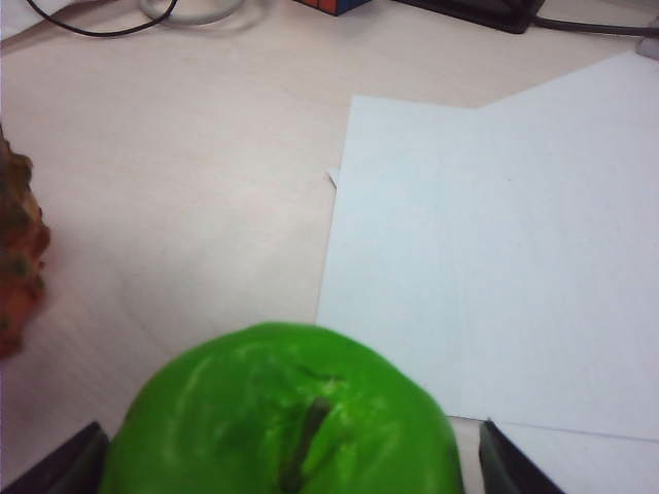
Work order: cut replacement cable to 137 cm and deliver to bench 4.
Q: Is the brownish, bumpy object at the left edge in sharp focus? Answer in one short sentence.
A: No, it looks blurry.
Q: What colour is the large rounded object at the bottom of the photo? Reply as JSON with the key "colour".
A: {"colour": "green"}
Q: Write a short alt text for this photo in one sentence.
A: A shiny, fruit-like object close to the camera above a table with paper on it.
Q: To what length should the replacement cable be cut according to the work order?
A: 137 cm
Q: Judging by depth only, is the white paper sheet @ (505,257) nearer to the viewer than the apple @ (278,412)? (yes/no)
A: No
